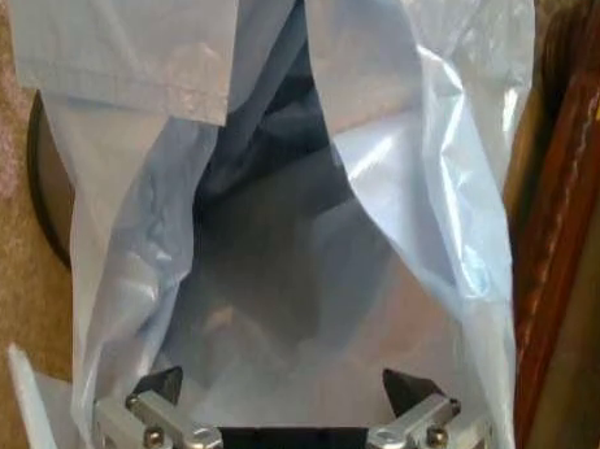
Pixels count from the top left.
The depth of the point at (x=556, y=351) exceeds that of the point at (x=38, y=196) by 275 mm.
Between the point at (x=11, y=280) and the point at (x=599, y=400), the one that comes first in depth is the point at (x=11, y=280).
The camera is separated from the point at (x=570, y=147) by 757 mm.
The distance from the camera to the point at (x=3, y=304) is 374 mm.
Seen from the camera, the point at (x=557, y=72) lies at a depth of 883 mm.
